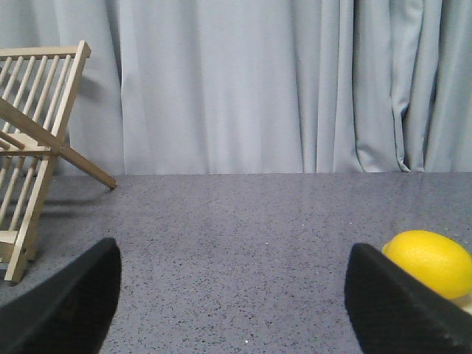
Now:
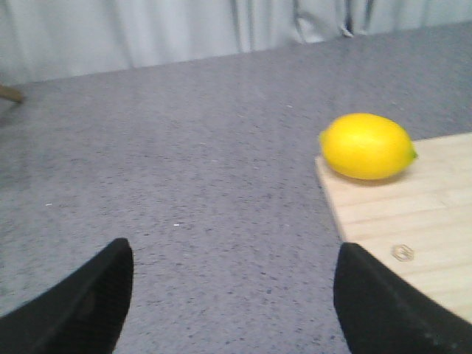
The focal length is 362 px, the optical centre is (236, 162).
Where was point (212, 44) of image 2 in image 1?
[281, 163]
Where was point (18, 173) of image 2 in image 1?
hidden
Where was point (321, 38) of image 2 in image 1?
[379, 169]
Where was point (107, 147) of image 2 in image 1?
[181, 234]
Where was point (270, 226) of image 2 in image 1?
[330, 329]
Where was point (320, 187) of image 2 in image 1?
hidden
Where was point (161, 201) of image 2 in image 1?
[225, 288]
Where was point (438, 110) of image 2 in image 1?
out of view
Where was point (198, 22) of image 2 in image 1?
[271, 143]
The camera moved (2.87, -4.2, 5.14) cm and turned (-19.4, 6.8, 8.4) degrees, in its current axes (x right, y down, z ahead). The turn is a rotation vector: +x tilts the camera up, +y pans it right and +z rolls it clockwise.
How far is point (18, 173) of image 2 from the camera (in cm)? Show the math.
Match in image 1: hidden, so can't triangulate
Depth by eye ≈ 47.2 cm
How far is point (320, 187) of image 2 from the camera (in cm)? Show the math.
Match in image 1: hidden, so can't triangulate
Depth by eye ≈ 40.0 cm
